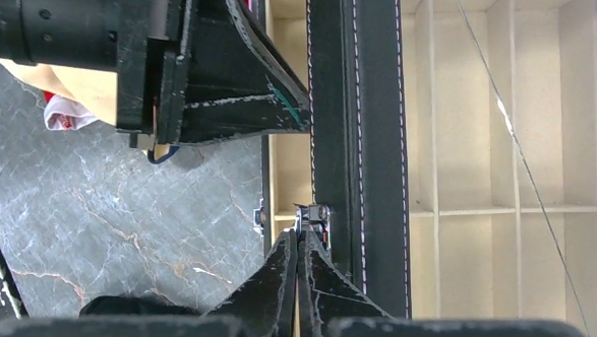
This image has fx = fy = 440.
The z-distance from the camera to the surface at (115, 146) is 37.0 centimetres.
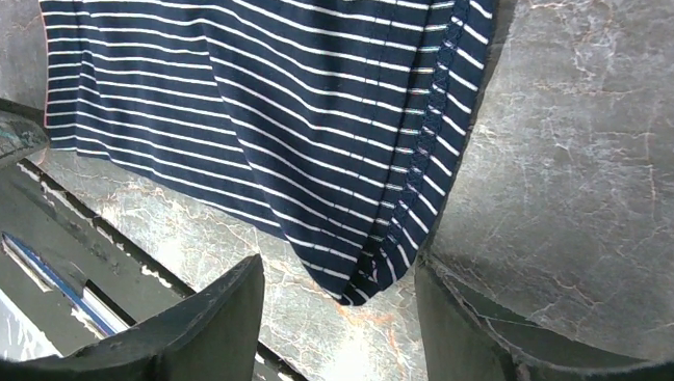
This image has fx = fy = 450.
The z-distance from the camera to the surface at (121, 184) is 24.6 centimetres.
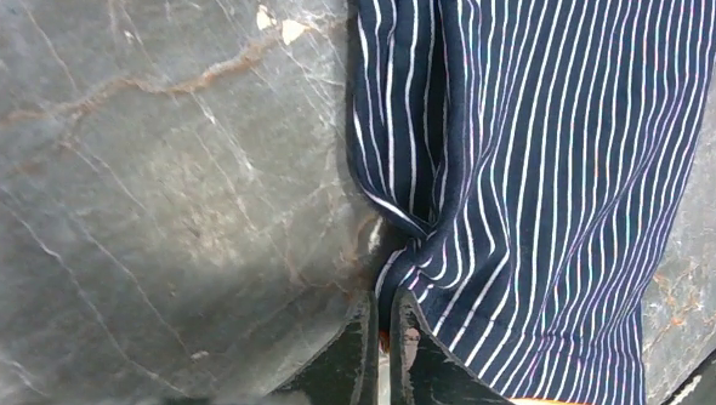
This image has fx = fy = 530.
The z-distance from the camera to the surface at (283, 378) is 13.8 centimetres.
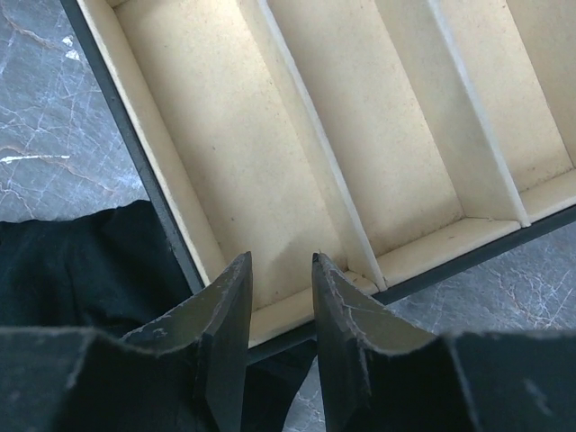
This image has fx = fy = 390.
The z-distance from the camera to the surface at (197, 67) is 18.7 centimetres.
